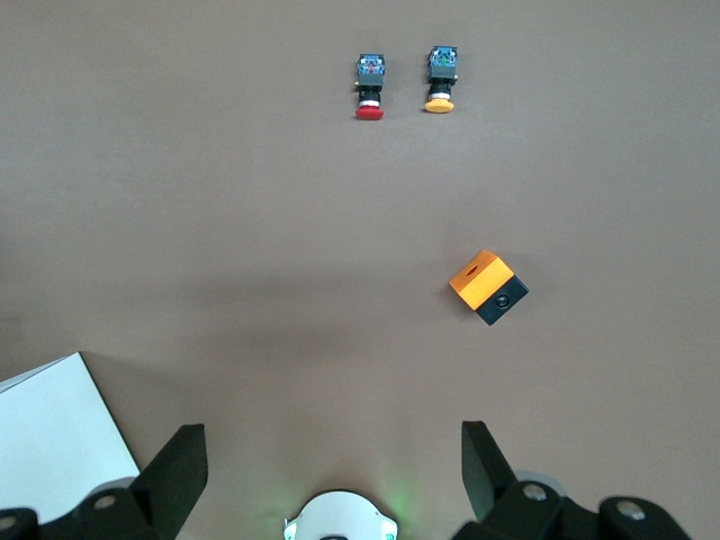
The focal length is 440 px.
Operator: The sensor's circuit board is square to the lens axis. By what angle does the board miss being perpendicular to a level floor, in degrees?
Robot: 79 deg
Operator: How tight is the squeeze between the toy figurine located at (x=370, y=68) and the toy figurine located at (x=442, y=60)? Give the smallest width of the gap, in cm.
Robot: 5.8 centimetres
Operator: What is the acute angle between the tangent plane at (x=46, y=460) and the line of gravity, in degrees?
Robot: 5 deg
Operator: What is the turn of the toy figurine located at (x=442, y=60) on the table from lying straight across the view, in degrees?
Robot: 89 deg
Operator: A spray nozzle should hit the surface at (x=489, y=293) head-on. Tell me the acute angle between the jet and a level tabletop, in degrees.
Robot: 89 deg
